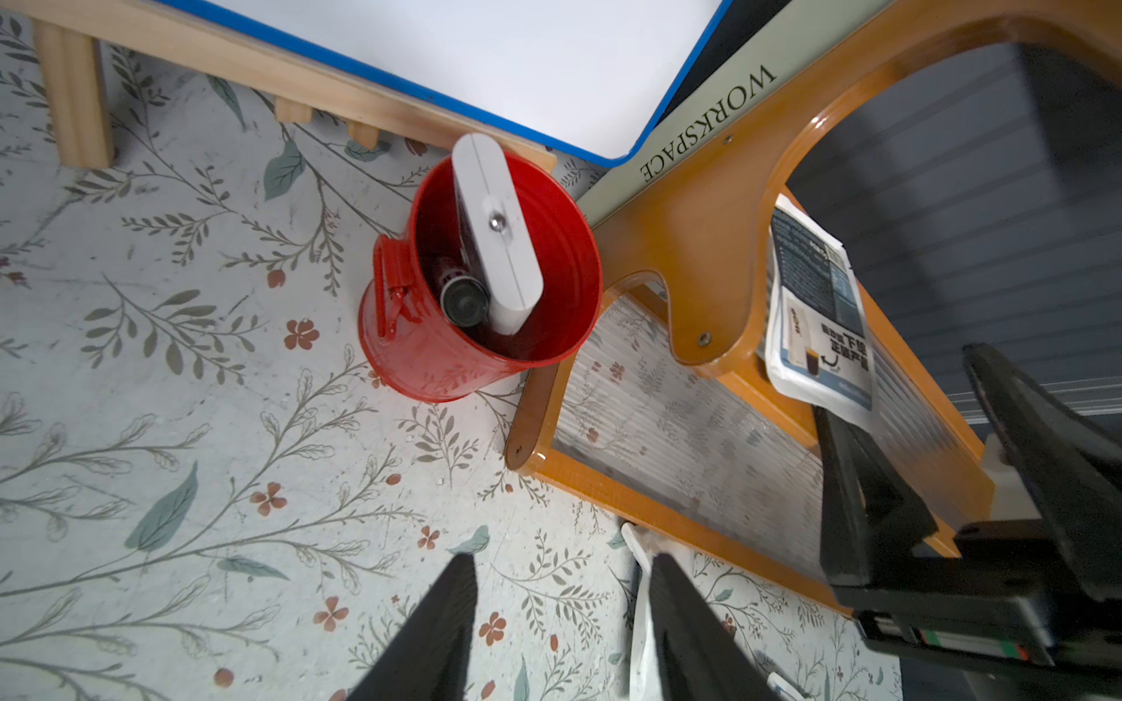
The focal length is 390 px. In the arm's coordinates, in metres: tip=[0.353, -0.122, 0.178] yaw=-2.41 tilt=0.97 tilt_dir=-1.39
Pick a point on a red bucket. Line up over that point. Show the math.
Red bucket: at (430, 361)
Going straight down, the gripper lands at: (381, 524)
Gap right in the image ~ -0.005 m, ignoring height (the point only appears right of the landing spot because of the viewpoint)
Gap up in the image ~ 0.071 m
Image right, in the arm's axes = (cos(yaw), sin(yaw)) = (cos(-2.41), sin(-2.41)) = (-0.744, -0.668)
Image up, in the arm's axes = (-sin(yaw), cos(yaw)) = (0.668, -0.744)
Move = gap right * image right + gap up * image up = -0.005 * (-0.744, -0.668) + 0.071 * (0.668, -0.744) = (0.051, -0.049) m
Goal = tip + move = (0.353, -0.122) + (0.051, -0.049) = (0.404, -0.171) m
Distance to move = sqrt(0.051**2 + (-0.049)**2) = 0.071 m
Lined up already (within 0.02 m)? 0.071 >= 0.02, so no
